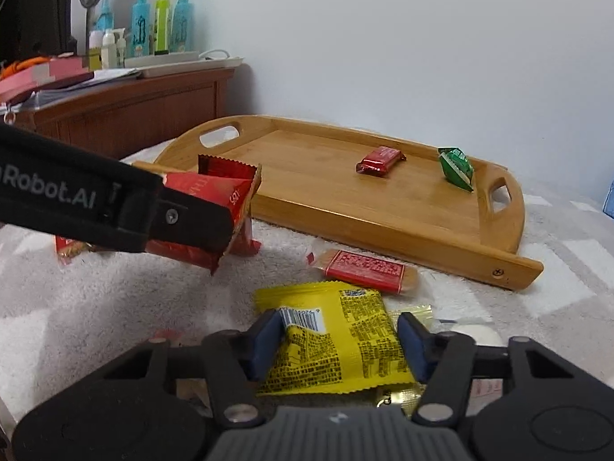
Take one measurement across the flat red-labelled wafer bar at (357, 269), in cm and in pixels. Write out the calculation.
Actual span: about 7.8 cm
Edges: (308, 257), (417, 284)
Span in pixels = sqrt((417 - 308)^2 + (284 - 257)^2) = 112 px
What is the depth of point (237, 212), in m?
0.15
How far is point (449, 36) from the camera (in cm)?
54.7
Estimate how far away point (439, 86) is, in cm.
60.3
